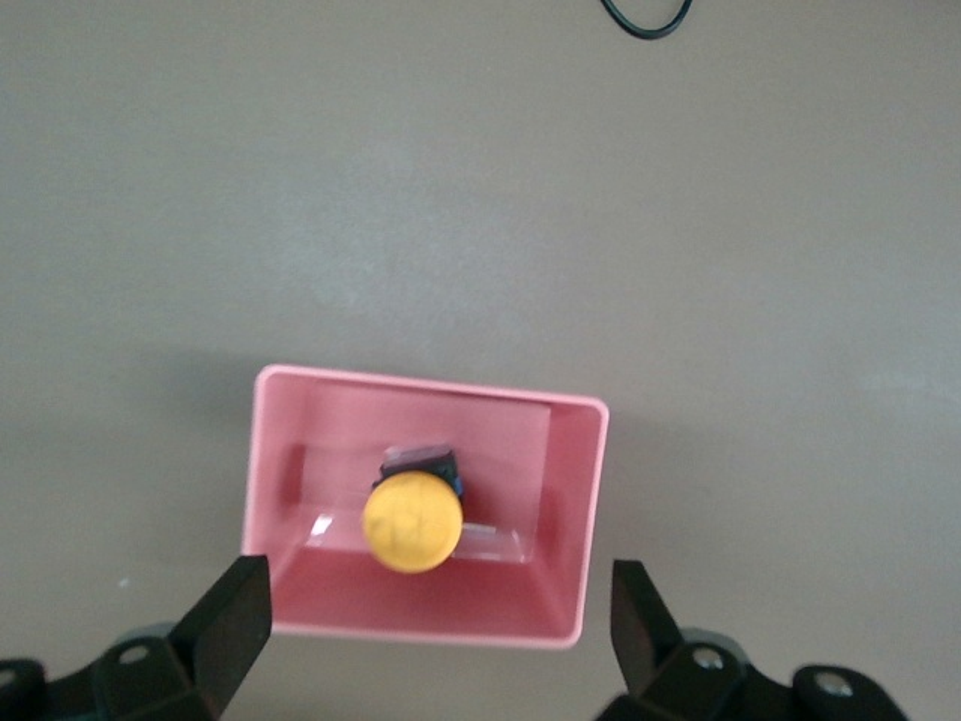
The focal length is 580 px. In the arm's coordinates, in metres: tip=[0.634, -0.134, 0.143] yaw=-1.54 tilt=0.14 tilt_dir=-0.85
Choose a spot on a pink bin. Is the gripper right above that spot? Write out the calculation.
Pink bin: pixel (508, 589)
Going straight down, the gripper lands at: (438, 511)
Offset right in the picture ≈ 0.037 m
Offset up in the picture ≈ -0.060 m
Picture right, in the arm's axes = (cos(yaw), sin(yaw)) = (cos(-1.54), sin(-1.54)) = (0.031, -1.000)
Picture up, in the arm's axes = (-sin(yaw), cos(yaw)) = (1.000, 0.031)
Move = offset right · picture right + offset up · picture up = 0.037 · (0.031, -1.000) + (-0.060) · (1.000, 0.031) = (-0.059, -0.039) m
New position = tip + move = (0.634, -0.134) + (-0.059, -0.039) = (0.575, -0.173) m
Length of the move = √((-0.059)² + (-0.039)²) = 0.071 m
Lined up (within 0.02 m)? 0.071 ≥ 0.02, so no
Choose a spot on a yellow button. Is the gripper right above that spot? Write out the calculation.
Yellow button: pixel (412, 511)
Going straight down, the gripper lands at: (438, 511)
Offset right in the picture ≈ -0.010 m
Offset up in the picture ≈ 0.000 m
Picture right, in the arm's axes = (cos(yaw), sin(yaw)) = (cos(-1.54), sin(-1.54)) = (0.031, -1.000)
Picture up, in the arm's axes = (-sin(yaw), cos(yaw)) = (1.000, 0.031)
Move = offset right · picture right + offset up · picture up = -0.010 · (0.031, -1.000) + 0.000 · (1.000, 0.031) = (0.000, 0.010) m
New position = tip + move = (0.634, -0.134) + (0.000, 0.010) = (0.634, -0.124) m
Length of the move = √(0.000² + 0.010²) = 0.010 m
Lined up (within 0.02 m)? 0.010 < 0.02, so yes
